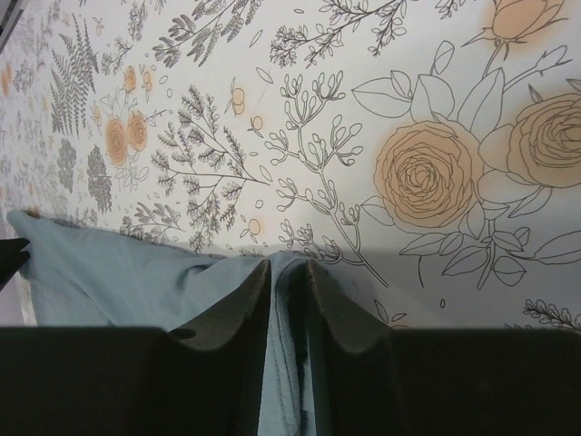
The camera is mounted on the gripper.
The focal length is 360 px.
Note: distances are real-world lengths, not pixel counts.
(1) How far would I have to move to get from the spot at pixel <111, 84> to the spot at pixel <221, 336> in a straight line?
Solution: A straight line from the spot at pixel <111, 84> to the spot at pixel <221, 336> would be 28.6 centimetres long.
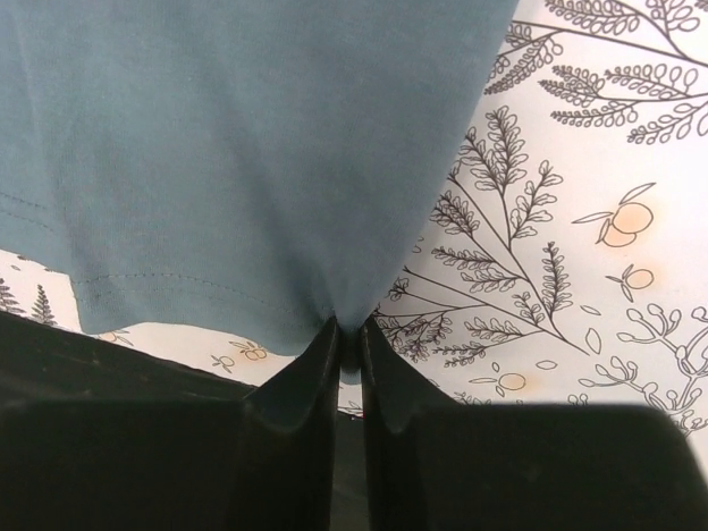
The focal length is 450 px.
(2) How far would I have to move to get from the spot at pixel <604, 40> to the spot at pixel <567, 288> in a straight line?
Solution: A straight line from the spot at pixel <604, 40> to the spot at pixel <567, 288> would be 6.6 centimetres long.
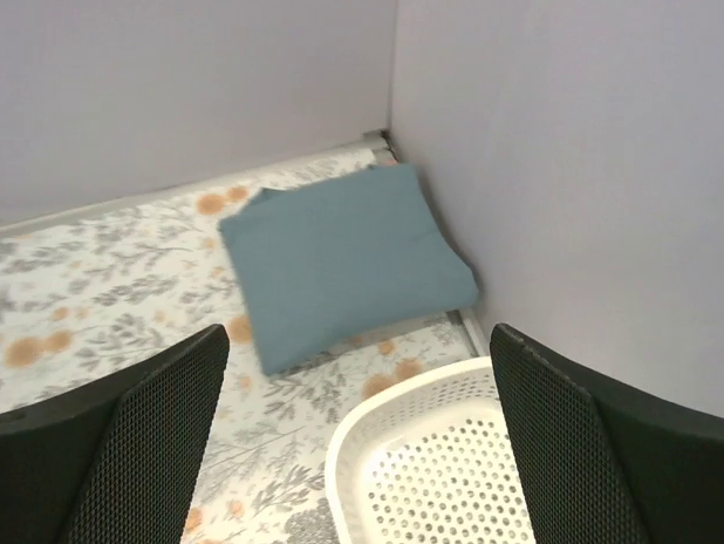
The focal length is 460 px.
(3) How far would I have to move to get from the spot at pixel <347, 471> to the spot at pixel <88, 92> in a straight line?
Solution: A straight line from the spot at pixel <347, 471> to the spot at pixel <88, 92> would be 51.3 centimetres long.
